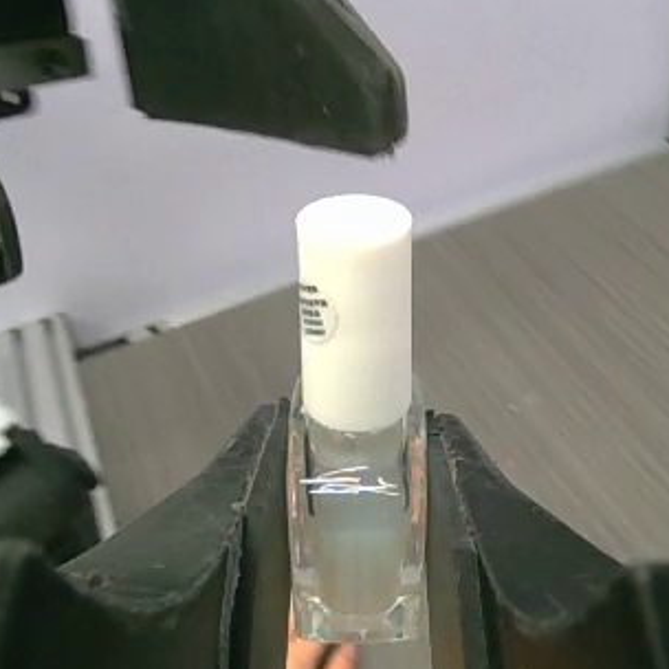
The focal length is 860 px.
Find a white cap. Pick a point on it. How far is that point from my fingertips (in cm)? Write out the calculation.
Where the fingertips would meet: pixel (363, 433), depth ~ 14.9 cm
White cap: pixel (355, 236), depth ~ 11.1 cm
Ahead = object depth - fingertip depth = 11.1 - 14.9 = -3.8 cm
Right of the fingertips ~ 0.0 cm
Down from the fingertips ~ -3.0 cm
Distance = sqrt(ahead**2 + right**2 + down**2) = sqrt((-3.8)**2 + 0.0**2 + (-3.0)**2) = 4.8 cm
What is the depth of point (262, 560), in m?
0.10
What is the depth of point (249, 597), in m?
0.09
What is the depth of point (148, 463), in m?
0.68
